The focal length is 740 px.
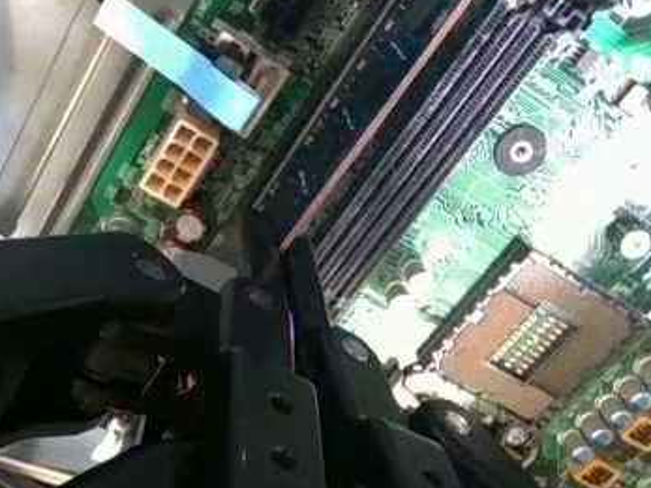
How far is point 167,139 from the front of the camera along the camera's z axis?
155 mm

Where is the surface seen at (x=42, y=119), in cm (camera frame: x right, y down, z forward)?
(-6.9, -3.0, 17.5)

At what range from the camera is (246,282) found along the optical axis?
12.9 centimetres

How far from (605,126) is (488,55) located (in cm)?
3.6

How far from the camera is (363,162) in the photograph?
0.169 m

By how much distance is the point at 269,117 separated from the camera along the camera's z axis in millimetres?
163

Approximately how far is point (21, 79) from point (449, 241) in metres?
0.110

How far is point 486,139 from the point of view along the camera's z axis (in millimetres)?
177

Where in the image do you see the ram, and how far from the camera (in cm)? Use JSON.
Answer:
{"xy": [396, 91], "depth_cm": 16.3}

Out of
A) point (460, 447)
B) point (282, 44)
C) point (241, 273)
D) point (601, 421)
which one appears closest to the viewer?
point (460, 447)

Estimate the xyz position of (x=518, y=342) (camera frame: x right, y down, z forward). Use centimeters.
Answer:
(5.0, 2.6, 20.2)

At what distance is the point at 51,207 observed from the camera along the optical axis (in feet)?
0.595

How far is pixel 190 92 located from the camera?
0.470ft

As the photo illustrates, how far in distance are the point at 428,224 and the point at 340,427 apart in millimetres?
89

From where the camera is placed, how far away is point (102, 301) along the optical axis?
0.096 meters

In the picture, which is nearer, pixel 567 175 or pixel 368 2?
pixel 368 2

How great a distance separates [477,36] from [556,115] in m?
0.030

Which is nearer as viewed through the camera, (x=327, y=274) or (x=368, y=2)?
(x=368, y=2)
